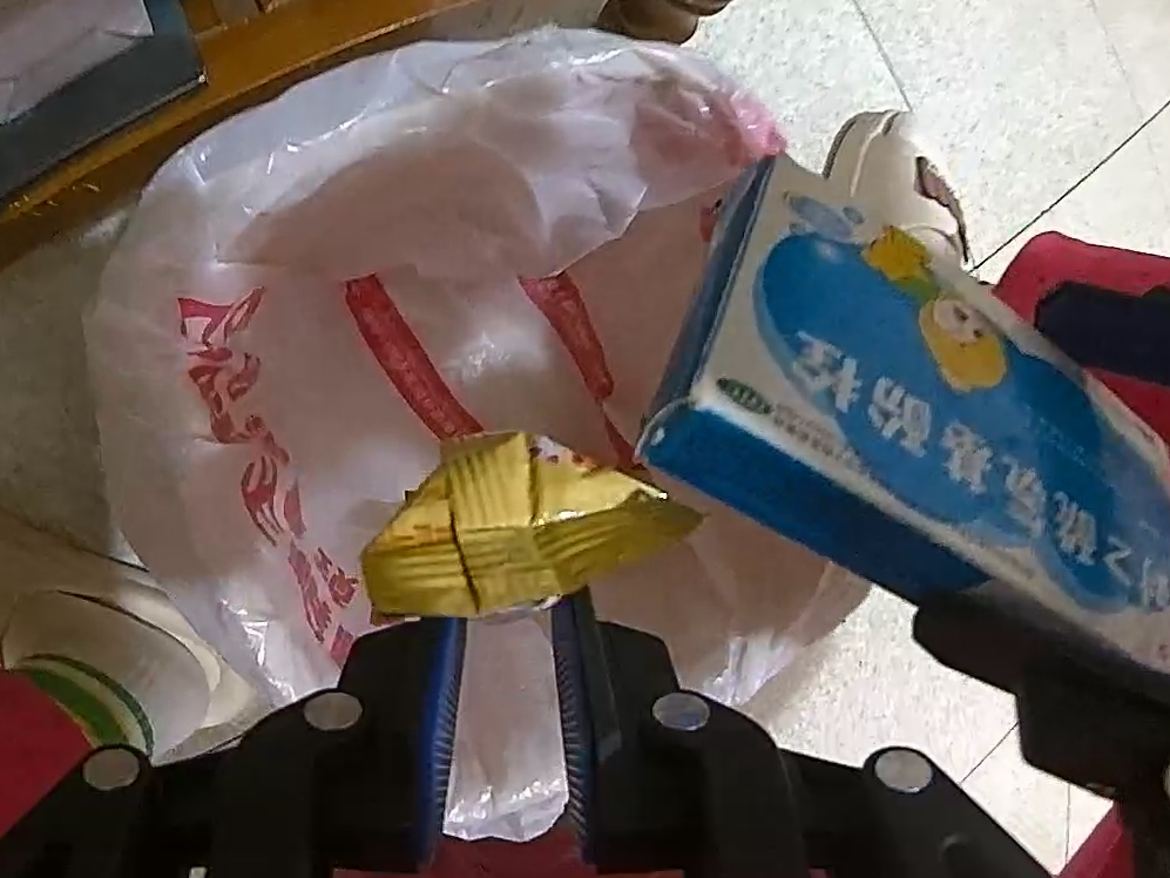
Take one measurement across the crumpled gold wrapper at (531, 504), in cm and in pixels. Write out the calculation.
Real size: about 2.2 cm
Edges: (531, 434), (533, 609)
Size in pixels = sqrt((533 - 531)^2 + (609 - 434)^2) = 175 px
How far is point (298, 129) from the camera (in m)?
0.181
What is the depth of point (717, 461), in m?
0.084
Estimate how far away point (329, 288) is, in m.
0.339
